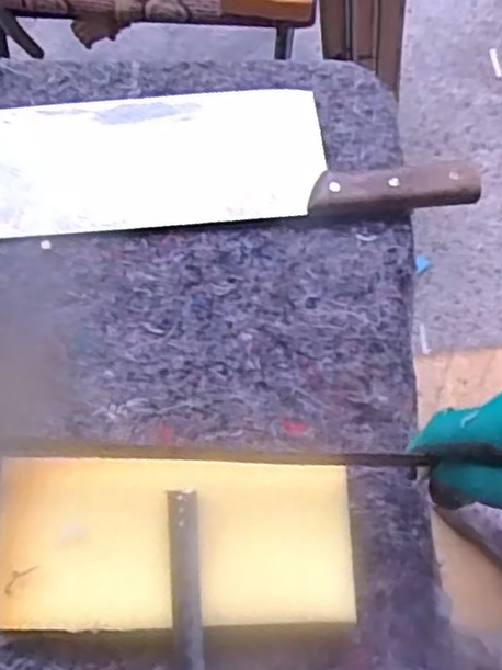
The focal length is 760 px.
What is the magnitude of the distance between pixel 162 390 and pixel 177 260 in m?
0.092

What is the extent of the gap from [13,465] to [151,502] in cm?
8.0

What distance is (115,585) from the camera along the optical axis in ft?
1.356

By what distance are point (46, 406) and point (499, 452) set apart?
0.269 m

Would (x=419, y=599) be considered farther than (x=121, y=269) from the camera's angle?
No

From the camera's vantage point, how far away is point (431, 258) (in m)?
1.240

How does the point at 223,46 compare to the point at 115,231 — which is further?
the point at 223,46

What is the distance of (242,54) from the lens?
132.9 centimetres

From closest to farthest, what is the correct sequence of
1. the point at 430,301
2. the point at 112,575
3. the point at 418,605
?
the point at 112,575 < the point at 418,605 < the point at 430,301

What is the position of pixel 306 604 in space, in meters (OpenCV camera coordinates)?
(0.031, 0.149, 0.423)

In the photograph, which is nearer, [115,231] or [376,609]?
[376,609]

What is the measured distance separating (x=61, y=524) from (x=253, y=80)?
34.9cm

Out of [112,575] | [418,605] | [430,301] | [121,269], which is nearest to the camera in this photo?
[112,575]

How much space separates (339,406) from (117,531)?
6.35 inches

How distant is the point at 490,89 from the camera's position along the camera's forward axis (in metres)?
1.346

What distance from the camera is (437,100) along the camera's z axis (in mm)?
1323

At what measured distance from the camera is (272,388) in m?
0.494

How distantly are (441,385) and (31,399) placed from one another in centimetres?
84.3

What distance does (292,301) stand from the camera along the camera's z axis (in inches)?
20.31

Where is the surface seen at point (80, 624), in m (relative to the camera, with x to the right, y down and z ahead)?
(-0.092, 0.156, 0.407)

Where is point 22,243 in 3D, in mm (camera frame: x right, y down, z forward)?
(-156, -62, 513)

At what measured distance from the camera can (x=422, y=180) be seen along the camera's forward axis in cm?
52.8

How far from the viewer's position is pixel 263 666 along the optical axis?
443 millimetres
